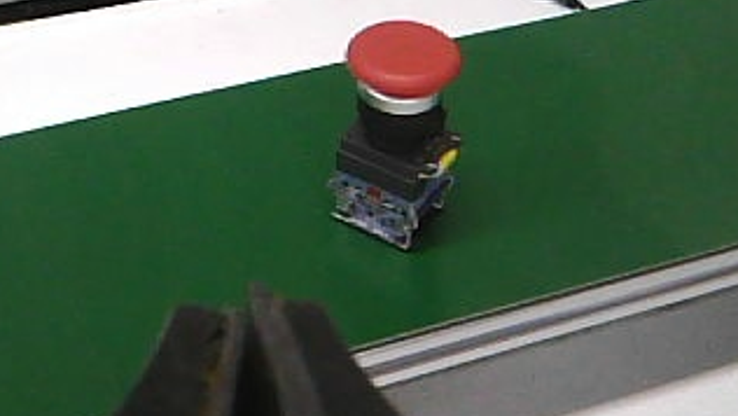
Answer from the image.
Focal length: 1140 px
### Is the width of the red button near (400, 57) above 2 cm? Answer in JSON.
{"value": true}

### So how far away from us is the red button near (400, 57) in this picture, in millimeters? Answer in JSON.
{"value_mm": 367}

